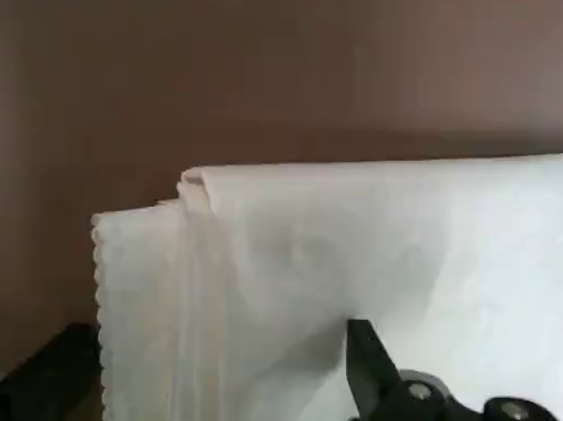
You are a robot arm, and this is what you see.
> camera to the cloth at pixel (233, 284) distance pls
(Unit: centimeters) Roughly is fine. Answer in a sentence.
I'd say 14 cm.
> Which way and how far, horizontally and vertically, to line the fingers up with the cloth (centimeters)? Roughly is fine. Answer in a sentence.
Move 0 cm to the right and 2 cm up.
